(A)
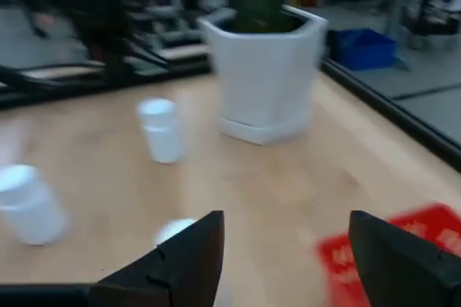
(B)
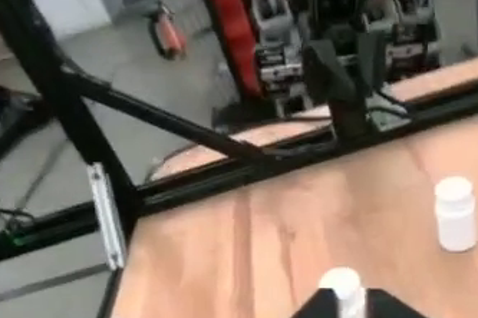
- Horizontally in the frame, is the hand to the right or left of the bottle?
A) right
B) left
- B) left
